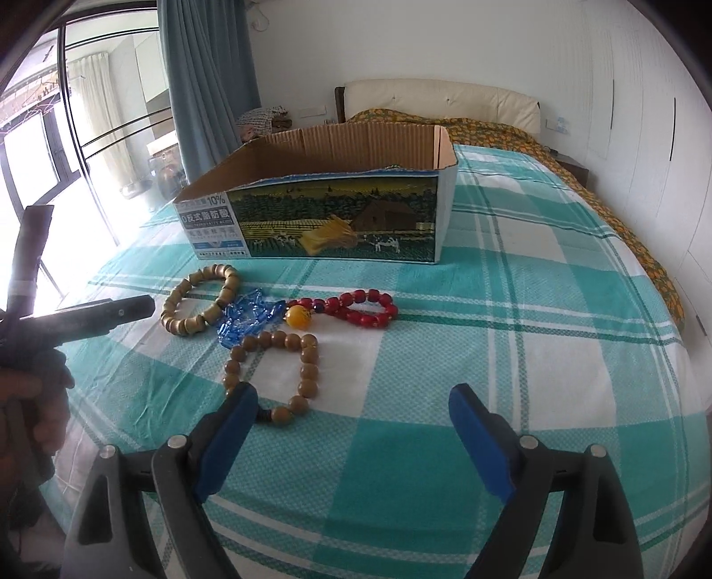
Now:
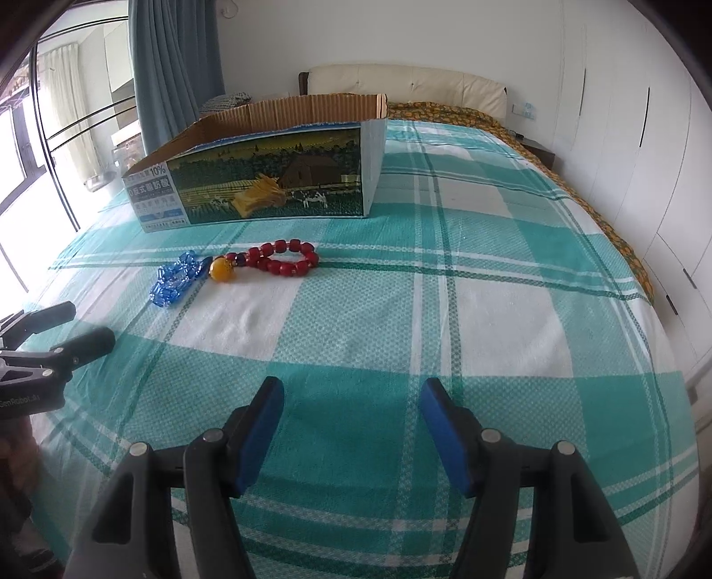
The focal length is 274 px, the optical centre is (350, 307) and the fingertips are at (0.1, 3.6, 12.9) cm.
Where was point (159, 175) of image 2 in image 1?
[218, 205]
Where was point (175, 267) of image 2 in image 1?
[242, 306]
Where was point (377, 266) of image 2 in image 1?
[453, 320]
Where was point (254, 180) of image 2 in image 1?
[325, 220]
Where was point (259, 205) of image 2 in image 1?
[329, 245]
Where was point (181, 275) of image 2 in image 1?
[251, 316]
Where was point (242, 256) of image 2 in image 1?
[320, 305]
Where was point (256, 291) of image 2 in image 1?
[337, 342]
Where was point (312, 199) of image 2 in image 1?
[385, 243]
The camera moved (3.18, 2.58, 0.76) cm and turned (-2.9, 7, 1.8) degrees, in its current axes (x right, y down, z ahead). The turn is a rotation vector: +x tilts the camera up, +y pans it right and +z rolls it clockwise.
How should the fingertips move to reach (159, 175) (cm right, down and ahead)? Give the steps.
Match in image 1: (218, 205)
Lens distortion: too large to triangulate
Depth ≈ 19.8 cm
Right of the camera ≈ -19.0 cm
Down from the camera ≈ -13.1 cm
From the fingertips = (right, down, depth) - fingertips = (-19.0, -13.1, 19.8) - (0.1, 3.6, 12.9) = (-19.1, -16.7, 6.9) cm
Is that point where the fingertips would close? no
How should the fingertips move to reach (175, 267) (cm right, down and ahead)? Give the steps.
Match in image 1: (242, 306)
Lens distortion: too large to triangulate
Depth ≈ 18.8 cm
Right of the camera ≈ -14.3 cm
Down from the camera ≈ -3.3 cm
From the fingertips = (right, down, depth) - fingertips = (-14.3, -3.3, 18.8) - (0.1, 3.6, 12.9) = (-14.4, -6.9, 5.9) cm
Is that point where the fingertips would close? no
